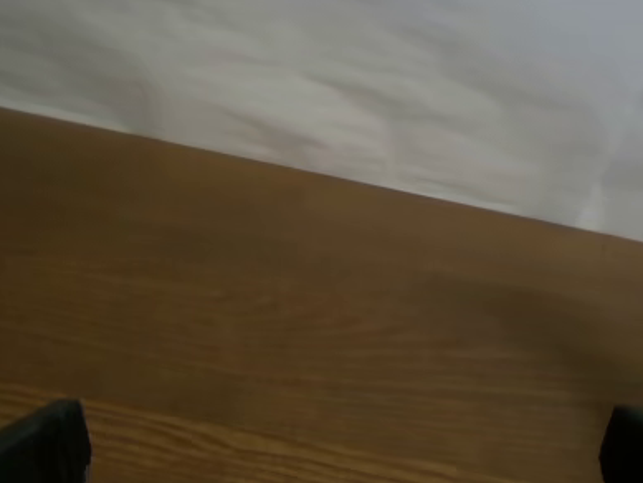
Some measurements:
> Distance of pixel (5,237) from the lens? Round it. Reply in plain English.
17 inches, roughly.
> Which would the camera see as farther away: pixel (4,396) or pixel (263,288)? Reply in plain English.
Pixel (263,288), I'd say.
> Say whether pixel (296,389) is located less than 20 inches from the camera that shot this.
Yes.
